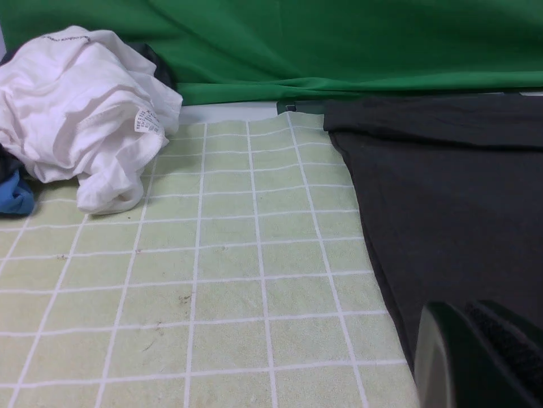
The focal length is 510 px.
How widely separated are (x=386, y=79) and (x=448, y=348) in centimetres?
58.2

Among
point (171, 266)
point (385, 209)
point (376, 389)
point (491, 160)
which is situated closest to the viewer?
point (376, 389)

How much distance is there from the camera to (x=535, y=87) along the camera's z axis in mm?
653

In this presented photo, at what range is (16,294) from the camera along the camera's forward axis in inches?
13.58

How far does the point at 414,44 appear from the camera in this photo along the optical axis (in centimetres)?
62.3

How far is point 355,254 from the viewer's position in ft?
1.25

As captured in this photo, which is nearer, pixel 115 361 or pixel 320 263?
pixel 115 361

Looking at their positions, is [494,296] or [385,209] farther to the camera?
[385,209]

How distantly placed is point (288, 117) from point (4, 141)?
296mm

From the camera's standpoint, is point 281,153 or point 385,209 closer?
point 385,209

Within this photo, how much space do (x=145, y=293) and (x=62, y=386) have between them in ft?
0.27

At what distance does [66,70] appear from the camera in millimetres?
478

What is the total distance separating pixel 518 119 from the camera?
577 mm

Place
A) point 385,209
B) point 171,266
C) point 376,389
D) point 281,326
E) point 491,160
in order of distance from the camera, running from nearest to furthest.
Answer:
point 376,389, point 281,326, point 171,266, point 385,209, point 491,160

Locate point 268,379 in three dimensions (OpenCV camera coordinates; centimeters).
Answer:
(-0.1, 9.9, 28.6)

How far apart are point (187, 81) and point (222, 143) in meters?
0.15

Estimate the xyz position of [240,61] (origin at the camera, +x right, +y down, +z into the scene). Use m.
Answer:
(-0.038, -0.174, 0.626)

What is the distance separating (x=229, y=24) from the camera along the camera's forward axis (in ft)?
1.97

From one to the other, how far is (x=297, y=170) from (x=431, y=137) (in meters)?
0.15

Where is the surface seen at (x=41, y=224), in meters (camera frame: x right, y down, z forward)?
(-0.188, 0.016, 0.416)

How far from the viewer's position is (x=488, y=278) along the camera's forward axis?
343mm

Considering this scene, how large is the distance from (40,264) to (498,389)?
352 millimetres

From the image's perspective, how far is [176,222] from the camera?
41.6 centimetres
